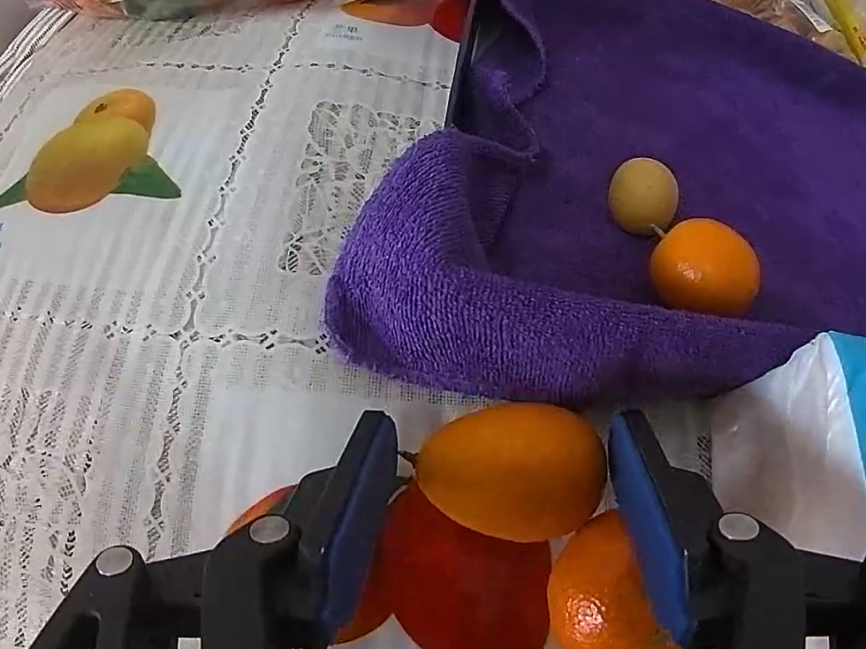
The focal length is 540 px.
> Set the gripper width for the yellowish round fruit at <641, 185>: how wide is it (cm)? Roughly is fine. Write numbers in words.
two centimetres
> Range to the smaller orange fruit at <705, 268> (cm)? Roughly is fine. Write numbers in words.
fifteen centimetres
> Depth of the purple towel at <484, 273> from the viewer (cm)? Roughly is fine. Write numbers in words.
twelve centimetres
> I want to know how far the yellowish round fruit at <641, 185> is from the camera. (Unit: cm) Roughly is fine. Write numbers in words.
seventeen centimetres
